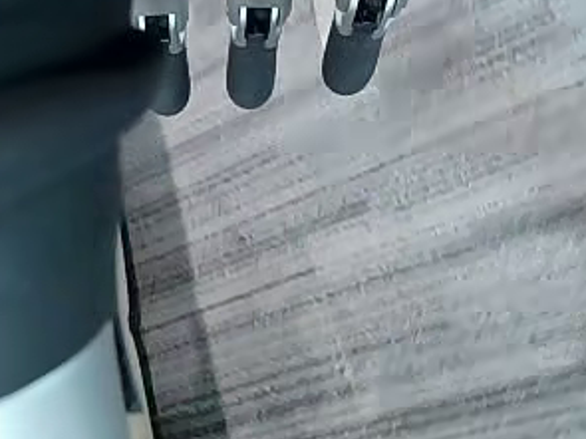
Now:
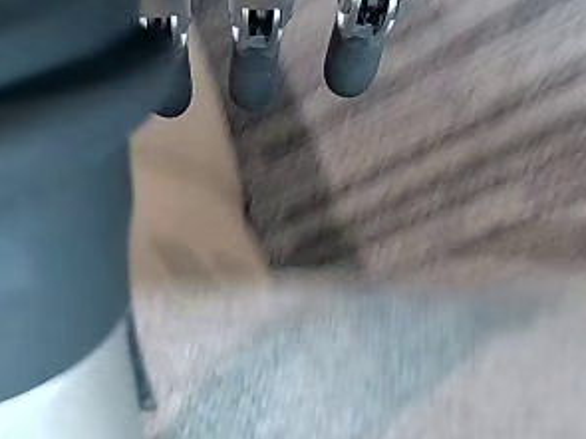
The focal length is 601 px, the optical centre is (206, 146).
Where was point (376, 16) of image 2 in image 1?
on the gripper
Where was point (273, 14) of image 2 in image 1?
on the gripper
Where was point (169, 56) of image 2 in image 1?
on the gripper
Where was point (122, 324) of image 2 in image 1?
on the gripper
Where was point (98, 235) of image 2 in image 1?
on the gripper
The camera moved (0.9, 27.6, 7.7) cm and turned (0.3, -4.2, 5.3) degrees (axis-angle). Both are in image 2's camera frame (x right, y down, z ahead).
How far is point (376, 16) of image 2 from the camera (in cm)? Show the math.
In image 1: it moves with the camera, so can't triangulate
Depth ≈ 16.0 cm
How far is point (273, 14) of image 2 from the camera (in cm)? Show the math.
In image 1: it moves with the camera, so can't triangulate
Depth ≈ 16.5 cm
